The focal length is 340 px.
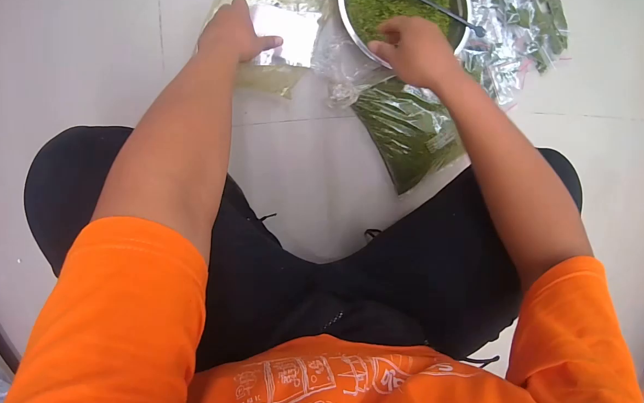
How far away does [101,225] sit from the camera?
0.555 ft

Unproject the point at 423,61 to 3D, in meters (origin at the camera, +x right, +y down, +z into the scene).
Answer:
(0.111, -0.150, 0.332)

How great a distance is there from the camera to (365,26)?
49.1 centimetres

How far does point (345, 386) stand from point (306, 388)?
0.03 meters

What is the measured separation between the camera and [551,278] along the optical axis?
255 millimetres

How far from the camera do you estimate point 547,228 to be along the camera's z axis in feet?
0.89

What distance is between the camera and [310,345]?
0.34m

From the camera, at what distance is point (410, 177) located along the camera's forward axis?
61.4 centimetres

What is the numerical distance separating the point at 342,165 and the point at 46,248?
496mm

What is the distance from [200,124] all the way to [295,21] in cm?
34.0

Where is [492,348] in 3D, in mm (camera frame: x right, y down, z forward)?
(249, 214, 414)

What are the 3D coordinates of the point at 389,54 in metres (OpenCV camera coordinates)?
(0.083, -0.177, 0.378)

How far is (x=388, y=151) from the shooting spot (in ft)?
1.92

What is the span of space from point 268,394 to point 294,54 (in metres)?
0.49

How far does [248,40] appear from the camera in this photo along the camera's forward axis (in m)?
0.41

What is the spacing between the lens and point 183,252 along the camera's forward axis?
0.19 m

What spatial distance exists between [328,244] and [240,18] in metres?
0.45
